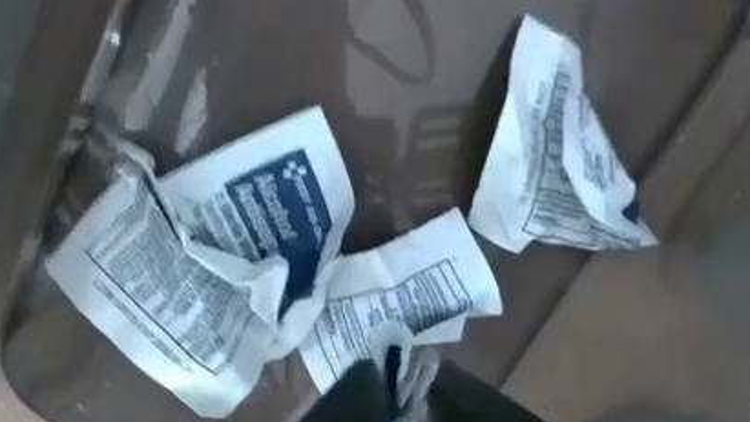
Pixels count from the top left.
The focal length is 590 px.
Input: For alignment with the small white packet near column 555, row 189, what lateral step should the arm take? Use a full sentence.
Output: The left/right gap between the gripper fingers and the small white packet near column 555, row 189 measures 3.4 cm to the right.
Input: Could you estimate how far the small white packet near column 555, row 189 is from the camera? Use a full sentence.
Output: Along the camera's viewing axis, the small white packet near column 555, row 189 is 12.4 cm out.
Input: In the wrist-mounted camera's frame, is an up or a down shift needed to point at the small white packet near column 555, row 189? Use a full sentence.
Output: Pointing the TCP at the small white packet near column 555, row 189 means moving it in the image up.
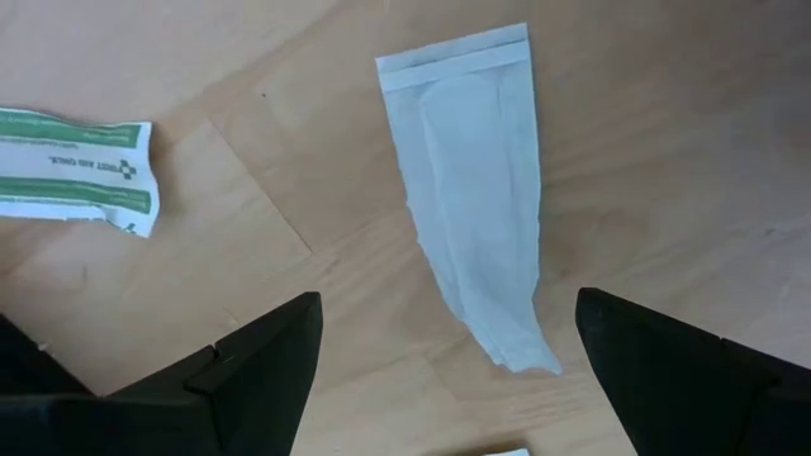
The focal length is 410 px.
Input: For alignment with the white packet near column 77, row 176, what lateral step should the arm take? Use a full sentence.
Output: The left/right gap between the gripper fingers and the white packet near column 77, row 176 measures 10.5 cm to the left.
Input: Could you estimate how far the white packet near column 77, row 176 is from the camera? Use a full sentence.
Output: Along the camera's viewing axis, the white packet near column 77, row 176 is 11.6 cm out.
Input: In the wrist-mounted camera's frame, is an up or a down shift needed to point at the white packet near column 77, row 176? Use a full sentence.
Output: Pointing the TCP at the white packet near column 77, row 176 means moving it in the image up.
